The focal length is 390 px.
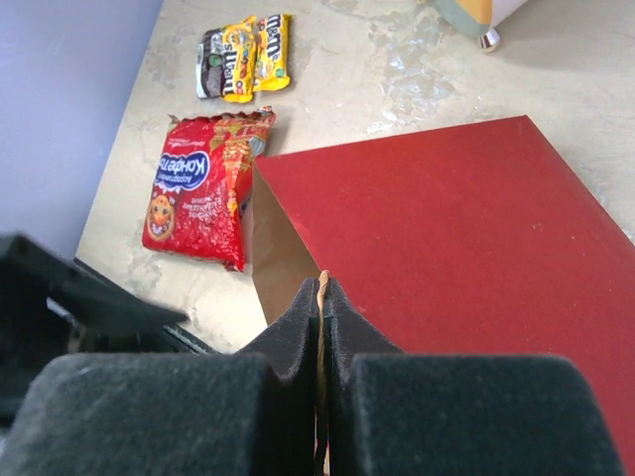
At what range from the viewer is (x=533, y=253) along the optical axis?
0.839ft

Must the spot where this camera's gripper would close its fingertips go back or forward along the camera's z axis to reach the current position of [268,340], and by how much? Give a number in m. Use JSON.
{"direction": "back", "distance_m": 0.063}

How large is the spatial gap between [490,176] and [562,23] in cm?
26.2

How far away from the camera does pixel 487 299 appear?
8.68 inches

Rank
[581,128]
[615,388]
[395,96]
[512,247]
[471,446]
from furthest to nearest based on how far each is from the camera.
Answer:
[395,96], [581,128], [512,247], [615,388], [471,446]

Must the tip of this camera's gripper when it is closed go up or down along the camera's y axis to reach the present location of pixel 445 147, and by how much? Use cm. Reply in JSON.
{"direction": "up", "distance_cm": 9.1}

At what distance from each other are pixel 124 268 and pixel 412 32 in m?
0.60

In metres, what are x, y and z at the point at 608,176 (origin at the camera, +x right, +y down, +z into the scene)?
(0.282, -0.067, 0.381)

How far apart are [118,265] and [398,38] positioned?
23.61 inches

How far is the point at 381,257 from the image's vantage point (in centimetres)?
21.9

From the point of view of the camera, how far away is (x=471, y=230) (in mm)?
254

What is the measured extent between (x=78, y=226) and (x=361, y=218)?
0.76m

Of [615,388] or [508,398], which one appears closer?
[508,398]

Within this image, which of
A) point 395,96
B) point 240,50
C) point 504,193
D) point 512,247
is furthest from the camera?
point 240,50

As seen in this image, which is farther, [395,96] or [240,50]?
[240,50]

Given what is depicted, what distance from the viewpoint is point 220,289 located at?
58.9 cm

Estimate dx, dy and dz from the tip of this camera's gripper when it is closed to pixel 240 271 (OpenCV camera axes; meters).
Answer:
(-0.115, 0.023, 0.391)

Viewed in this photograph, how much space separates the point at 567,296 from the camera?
241 mm

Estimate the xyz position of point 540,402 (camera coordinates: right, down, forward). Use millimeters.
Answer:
(18, 13, 32)

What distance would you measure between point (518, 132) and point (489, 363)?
367 mm

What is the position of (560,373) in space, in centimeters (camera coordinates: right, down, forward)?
(2.1, 1.1, 3.4)

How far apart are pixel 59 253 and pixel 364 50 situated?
0.70 metres

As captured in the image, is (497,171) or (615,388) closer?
(615,388)

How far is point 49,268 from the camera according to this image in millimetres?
251

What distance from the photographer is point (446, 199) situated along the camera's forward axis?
0.872 ft

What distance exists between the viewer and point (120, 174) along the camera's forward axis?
2.434 ft

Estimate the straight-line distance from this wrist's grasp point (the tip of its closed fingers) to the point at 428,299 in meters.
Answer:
0.08
